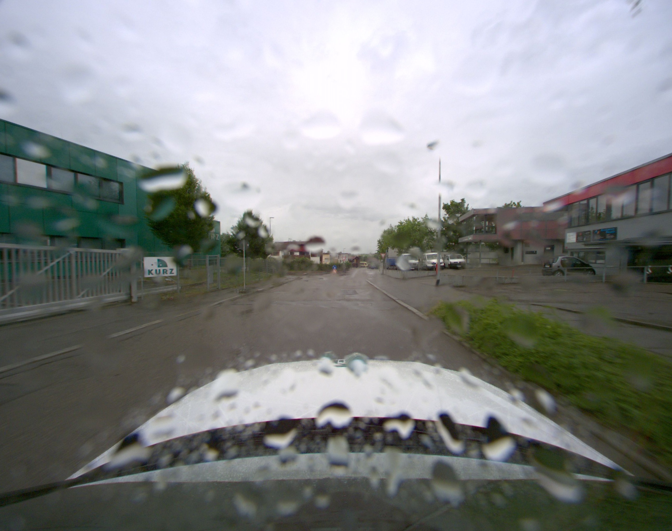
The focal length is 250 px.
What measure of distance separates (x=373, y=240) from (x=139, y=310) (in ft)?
110

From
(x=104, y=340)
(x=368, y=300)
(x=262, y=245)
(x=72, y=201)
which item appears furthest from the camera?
(x=262, y=245)

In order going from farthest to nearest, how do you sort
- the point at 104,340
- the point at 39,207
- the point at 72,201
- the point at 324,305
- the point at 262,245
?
the point at 262,245
the point at 72,201
the point at 39,207
the point at 324,305
the point at 104,340

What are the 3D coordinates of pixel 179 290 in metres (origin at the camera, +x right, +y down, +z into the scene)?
(-7.59, 1.25, 11.85)

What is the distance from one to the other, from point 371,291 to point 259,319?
8.78 meters

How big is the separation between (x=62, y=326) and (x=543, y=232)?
3756cm

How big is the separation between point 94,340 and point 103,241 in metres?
20.2

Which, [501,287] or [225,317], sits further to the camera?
[501,287]

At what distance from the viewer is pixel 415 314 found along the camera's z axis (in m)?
7.53

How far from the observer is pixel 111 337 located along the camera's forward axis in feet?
18.4

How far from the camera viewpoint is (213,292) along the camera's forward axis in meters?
14.3

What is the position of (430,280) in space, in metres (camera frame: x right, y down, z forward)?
(7.22, 1.29, 20.13)

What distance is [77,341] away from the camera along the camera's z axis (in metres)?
5.31

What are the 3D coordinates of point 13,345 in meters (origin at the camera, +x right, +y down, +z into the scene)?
(-6.41, 1.58, 4.92)

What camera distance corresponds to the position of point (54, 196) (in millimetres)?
14659

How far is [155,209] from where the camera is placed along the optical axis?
17067 millimetres

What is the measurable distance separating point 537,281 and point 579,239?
10337mm

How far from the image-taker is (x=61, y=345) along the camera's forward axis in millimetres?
5000

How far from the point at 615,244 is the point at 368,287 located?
13653 mm

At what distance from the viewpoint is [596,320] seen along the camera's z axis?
18.7 feet

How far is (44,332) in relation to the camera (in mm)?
5759

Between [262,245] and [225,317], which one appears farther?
[262,245]
